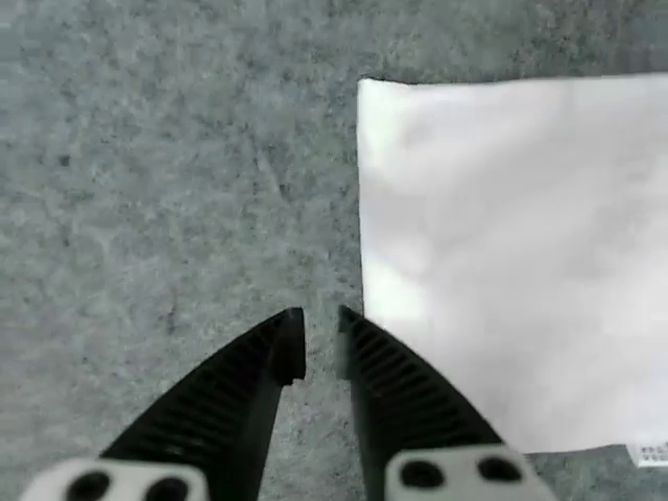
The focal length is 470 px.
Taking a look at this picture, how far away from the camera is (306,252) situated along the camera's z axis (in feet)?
0.60

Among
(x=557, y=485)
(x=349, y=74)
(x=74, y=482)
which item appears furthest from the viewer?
(x=557, y=485)

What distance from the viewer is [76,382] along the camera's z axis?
7.54 inches

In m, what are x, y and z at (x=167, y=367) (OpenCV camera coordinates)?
(-0.062, 0.050, 0.192)

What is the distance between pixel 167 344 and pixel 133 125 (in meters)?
0.09

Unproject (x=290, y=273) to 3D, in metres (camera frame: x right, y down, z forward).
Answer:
(-0.012, 0.011, 0.184)

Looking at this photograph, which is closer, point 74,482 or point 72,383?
point 74,482

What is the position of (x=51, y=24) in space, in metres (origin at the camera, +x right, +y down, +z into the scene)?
(-0.090, -0.073, 0.158)

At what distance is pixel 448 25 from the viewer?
6.48 inches

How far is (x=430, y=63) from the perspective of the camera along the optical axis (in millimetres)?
167

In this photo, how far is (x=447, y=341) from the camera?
0.19 meters

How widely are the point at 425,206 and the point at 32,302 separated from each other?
153 millimetres

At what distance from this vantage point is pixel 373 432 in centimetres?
8.6

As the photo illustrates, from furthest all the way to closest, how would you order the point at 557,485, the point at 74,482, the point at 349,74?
the point at 557,485
the point at 349,74
the point at 74,482

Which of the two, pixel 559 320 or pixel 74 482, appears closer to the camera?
pixel 74 482

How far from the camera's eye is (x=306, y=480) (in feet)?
0.69

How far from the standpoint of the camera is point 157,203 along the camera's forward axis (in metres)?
0.17

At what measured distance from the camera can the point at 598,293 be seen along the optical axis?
0.19 meters

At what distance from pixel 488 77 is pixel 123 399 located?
0.19 meters

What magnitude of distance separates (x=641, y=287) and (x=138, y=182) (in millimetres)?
200

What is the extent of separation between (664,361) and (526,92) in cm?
13.1

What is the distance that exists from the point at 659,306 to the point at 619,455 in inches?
2.86
